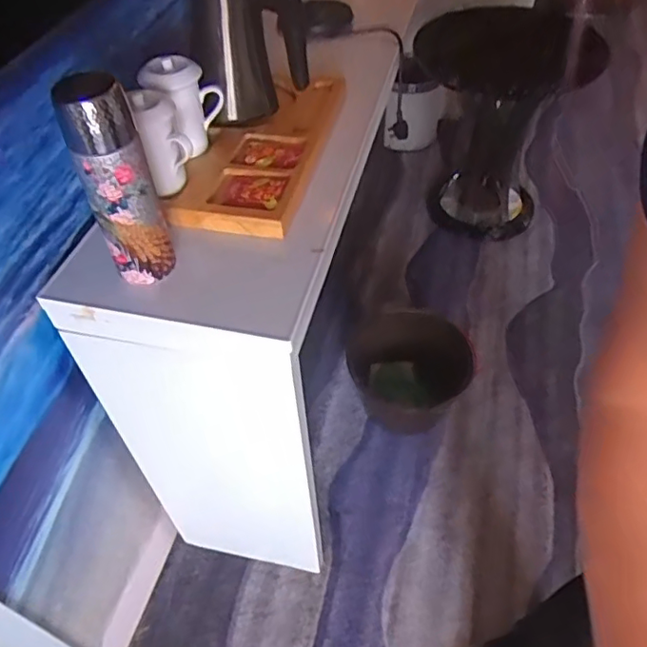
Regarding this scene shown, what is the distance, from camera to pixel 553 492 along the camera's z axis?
1.194 metres

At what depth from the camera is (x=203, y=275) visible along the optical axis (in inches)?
29.63

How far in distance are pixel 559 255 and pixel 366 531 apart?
0.951m

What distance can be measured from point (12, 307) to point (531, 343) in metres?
1.166

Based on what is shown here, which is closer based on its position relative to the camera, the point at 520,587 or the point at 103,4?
the point at 103,4

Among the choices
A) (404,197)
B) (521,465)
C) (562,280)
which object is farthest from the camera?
(404,197)

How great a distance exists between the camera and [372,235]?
170.2 centimetres

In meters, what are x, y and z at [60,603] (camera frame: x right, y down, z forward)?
(-0.379, 0.404, 0.831)

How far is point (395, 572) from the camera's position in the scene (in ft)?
3.679

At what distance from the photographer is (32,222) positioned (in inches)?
25.54

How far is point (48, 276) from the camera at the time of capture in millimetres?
675

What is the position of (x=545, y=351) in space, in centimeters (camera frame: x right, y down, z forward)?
(54.0, 6.8, 140.2)

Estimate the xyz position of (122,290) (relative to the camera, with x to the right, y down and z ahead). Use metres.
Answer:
(-0.255, -0.042, 0.730)

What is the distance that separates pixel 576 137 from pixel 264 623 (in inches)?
64.67

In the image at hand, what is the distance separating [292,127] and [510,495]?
2.829 ft

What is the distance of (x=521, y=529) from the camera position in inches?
45.49

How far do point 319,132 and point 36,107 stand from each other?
1.167 ft

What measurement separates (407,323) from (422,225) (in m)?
0.482

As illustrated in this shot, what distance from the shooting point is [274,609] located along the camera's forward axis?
108.4 cm

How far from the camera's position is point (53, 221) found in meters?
0.681

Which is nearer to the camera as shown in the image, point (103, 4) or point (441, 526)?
point (103, 4)

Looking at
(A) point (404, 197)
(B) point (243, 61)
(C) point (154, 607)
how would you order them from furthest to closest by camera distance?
(A) point (404, 197) → (C) point (154, 607) → (B) point (243, 61)

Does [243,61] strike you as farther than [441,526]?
No
